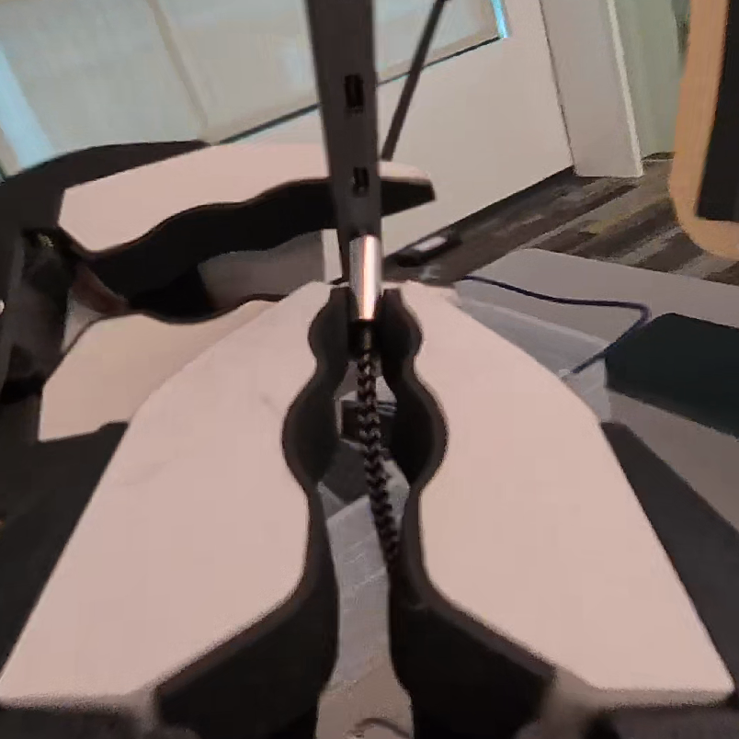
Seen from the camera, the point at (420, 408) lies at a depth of 3.9 in.
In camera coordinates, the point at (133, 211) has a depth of 6.9 in.
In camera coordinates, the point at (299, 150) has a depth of 6.9 in.
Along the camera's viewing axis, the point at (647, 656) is 2.7 in out.
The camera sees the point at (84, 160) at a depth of 7.4 in.
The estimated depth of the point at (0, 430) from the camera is 6.3 in.
